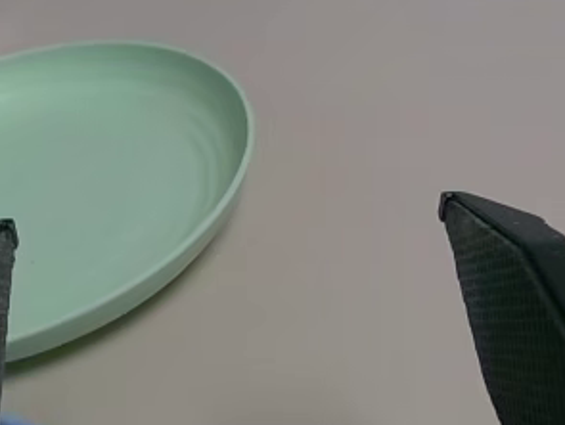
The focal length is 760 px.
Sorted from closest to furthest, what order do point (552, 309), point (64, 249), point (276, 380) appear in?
1. point (552, 309)
2. point (276, 380)
3. point (64, 249)

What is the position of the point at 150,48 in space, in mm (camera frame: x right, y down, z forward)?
(-60, -74, 336)

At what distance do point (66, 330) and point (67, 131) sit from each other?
0.131 metres

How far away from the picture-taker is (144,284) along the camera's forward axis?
22.8 cm

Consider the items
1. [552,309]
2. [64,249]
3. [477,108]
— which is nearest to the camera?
[552,309]

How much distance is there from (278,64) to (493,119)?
0.355 feet

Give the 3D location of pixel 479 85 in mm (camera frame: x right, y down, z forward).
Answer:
(83, -54, 334)

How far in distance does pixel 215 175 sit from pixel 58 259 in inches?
2.60

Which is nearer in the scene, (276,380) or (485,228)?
(485,228)

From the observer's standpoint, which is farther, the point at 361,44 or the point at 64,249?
the point at 361,44

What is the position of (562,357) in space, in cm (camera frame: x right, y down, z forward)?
(3.1, 1.6, 8.9)

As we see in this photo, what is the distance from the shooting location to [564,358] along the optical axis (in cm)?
8.8

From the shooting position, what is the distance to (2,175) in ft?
1.000

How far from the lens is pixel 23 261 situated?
262mm

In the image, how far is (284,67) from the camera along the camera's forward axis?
0.365m

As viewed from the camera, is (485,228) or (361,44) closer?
(485,228)

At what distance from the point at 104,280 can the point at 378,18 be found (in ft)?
0.730

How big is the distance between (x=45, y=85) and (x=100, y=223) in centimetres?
10.2

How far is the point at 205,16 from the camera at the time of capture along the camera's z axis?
1.394 feet

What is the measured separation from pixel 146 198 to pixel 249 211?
40 mm

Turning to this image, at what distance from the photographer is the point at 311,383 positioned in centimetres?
21.7

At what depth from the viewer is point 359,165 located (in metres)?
0.296

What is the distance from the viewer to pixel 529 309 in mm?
98
